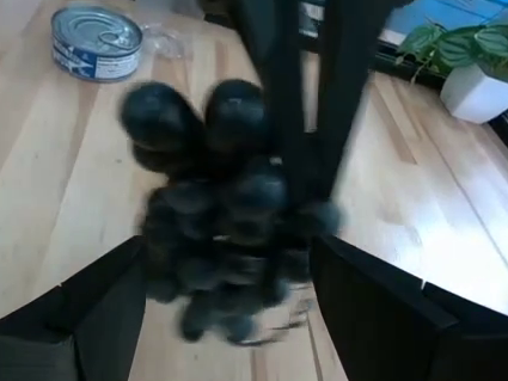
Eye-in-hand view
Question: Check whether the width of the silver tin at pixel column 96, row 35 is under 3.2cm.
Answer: Nope

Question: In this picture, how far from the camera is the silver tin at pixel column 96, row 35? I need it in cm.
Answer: It's roughly 36.1cm from the lens.

